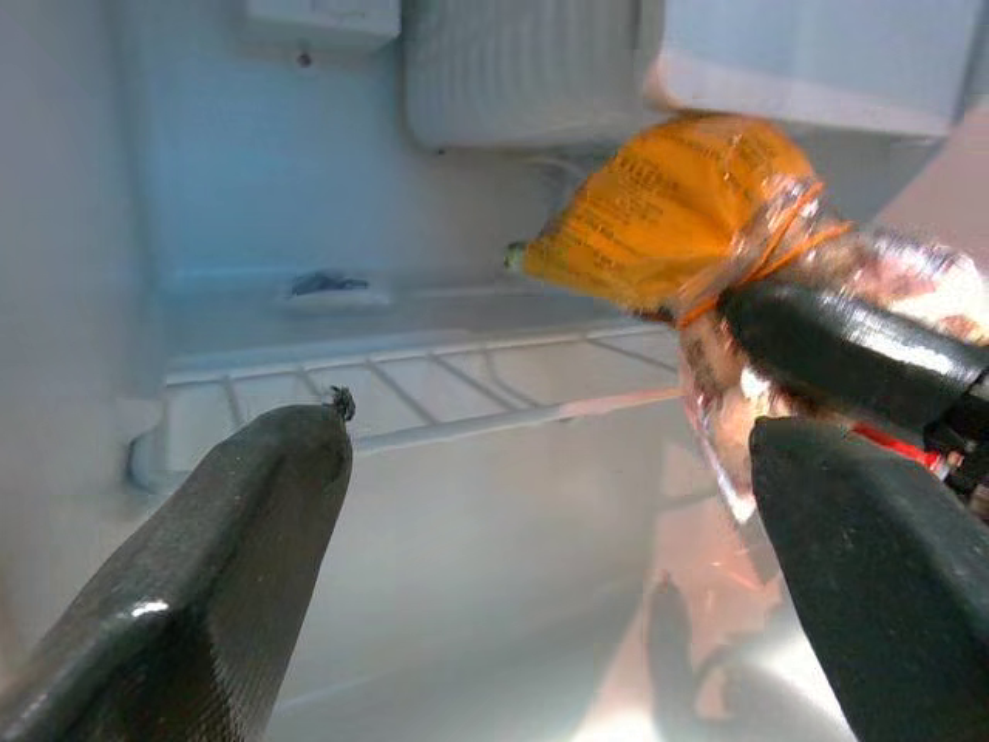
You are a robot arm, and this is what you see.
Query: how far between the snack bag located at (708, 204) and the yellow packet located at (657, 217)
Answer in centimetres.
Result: 1.3 cm
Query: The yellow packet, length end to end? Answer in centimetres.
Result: 6.8 cm
